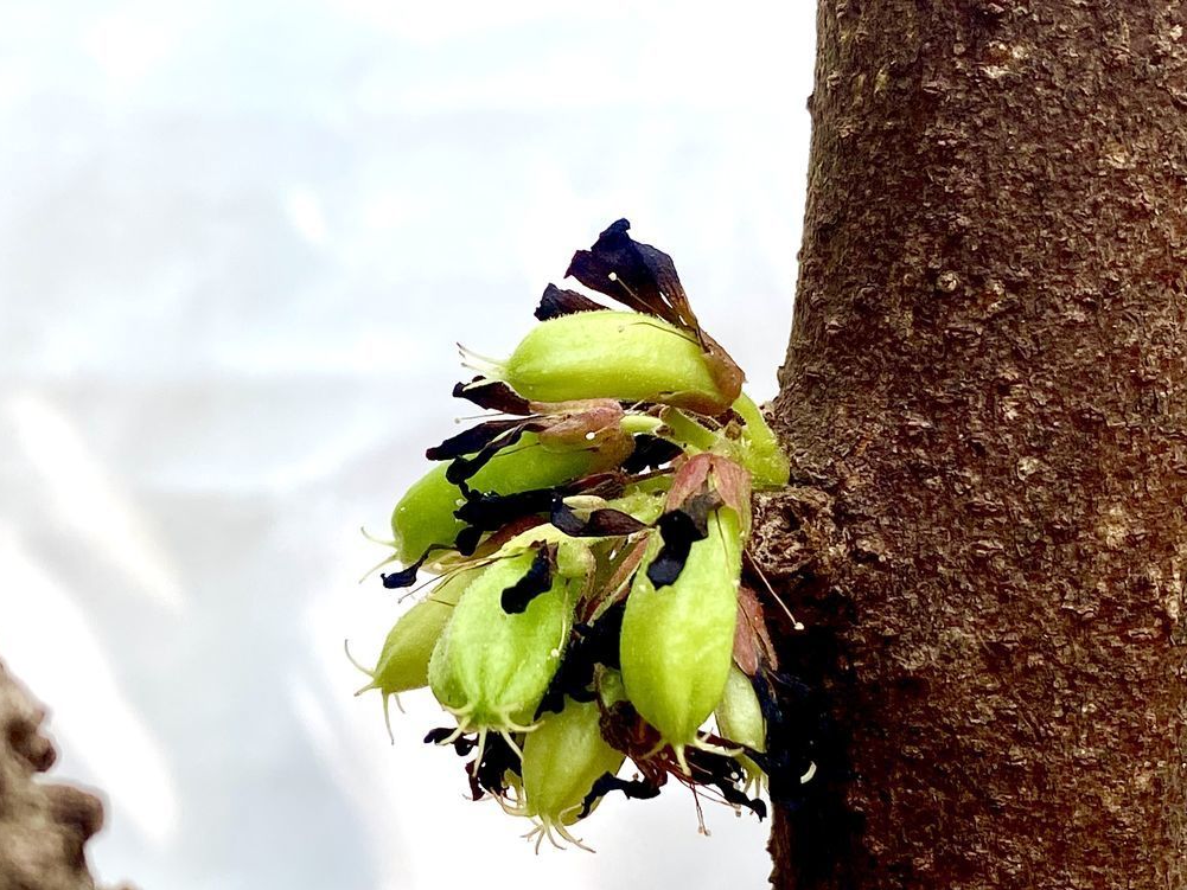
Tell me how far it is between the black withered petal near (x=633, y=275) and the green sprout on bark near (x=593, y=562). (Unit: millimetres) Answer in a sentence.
The 3D distance between the black withered petal near (x=633, y=275) and the green sprout on bark near (x=593, y=562) comes to 25 millimetres.
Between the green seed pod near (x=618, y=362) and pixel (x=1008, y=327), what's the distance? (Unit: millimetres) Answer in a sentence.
Measured in 3D, the distance from the green seed pod near (x=618, y=362) to pixel (x=1008, y=327) is 34 millimetres.
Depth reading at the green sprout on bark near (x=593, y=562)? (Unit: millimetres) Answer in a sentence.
The camera sees the green sprout on bark near (x=593, y=562) at a depth of 183 millimetres.
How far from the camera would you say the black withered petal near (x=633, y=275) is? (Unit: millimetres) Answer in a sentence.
Measured from the camera, the black withered petal near (x=633, y=275) is 190 millimetres away.
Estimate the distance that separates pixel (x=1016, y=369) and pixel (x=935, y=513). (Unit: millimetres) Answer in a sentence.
The Euclidean distance from pixel (x=1016, y=369) to pixel (x=935, y=513) measures 14 millimetres.
